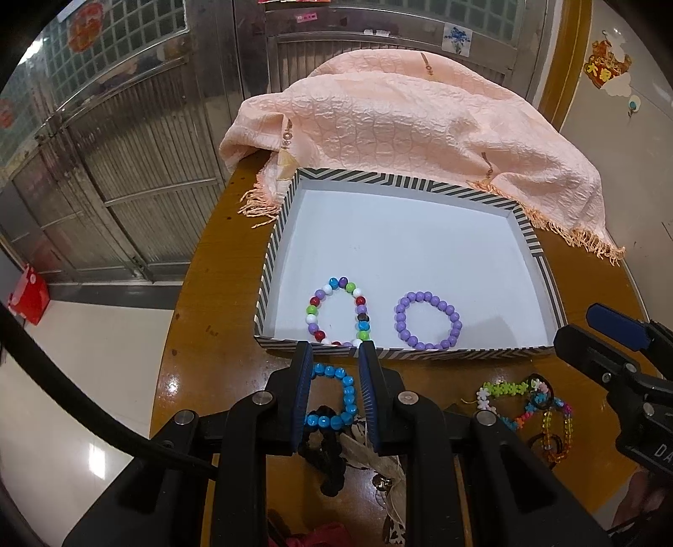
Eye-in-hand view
What depth does the camera see the peach fringed cloth seen at x=421, y=126 at?
12.2 inches

What depth does the camera see the round table seen at x=198, y=295 at?
10.1 inches

What depth does the camera see the striped-rim white tray seen at x=463, y=356 at?
8.2 inches

What depth does the camera see the spot at x=224, y=93 at?
19.5 inches

What depth does the camera see the spot at x=506, y=454 at?
2.0 inches

What depth does the camera see the spot at x=310, y=248 at?
11.2 inches

